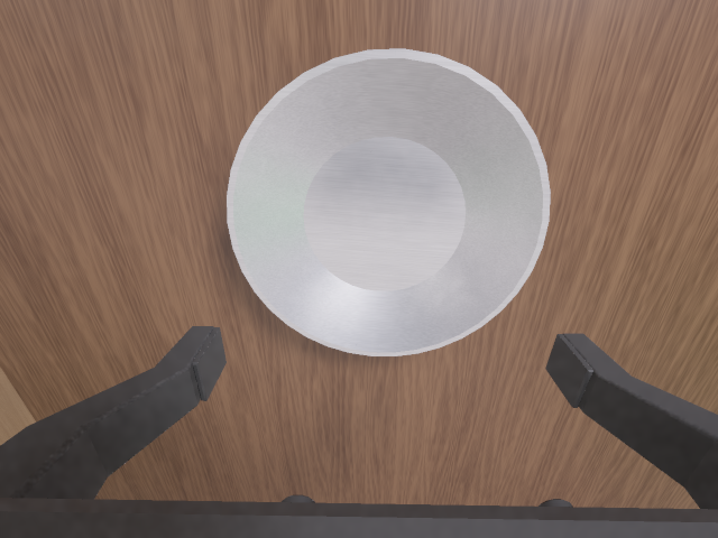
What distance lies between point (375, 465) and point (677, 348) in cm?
22.1

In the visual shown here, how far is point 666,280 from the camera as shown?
188mm

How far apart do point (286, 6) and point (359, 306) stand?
0.143 metres

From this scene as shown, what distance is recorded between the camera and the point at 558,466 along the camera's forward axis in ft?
0.869

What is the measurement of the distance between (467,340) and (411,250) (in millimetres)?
74

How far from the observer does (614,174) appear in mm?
164

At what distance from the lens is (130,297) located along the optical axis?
21.0 cm

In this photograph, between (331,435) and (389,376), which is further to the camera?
(331,435)

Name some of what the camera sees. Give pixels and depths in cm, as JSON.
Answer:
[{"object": "plate", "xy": [388, 202], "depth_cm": 17.1}]

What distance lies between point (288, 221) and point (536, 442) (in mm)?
239

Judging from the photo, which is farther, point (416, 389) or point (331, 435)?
point (331, 435)

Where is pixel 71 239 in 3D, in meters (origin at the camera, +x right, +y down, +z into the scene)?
(-0.162, -0.017, 0.193)

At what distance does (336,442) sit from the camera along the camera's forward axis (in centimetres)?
26.4

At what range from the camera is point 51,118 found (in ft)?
0.538

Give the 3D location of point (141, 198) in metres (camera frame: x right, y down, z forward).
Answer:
(-0.114, -0.037, 0.180)

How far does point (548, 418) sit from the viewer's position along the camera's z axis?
0.792 feet

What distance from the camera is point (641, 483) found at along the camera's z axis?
270 mm

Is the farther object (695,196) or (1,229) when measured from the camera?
(1,229)
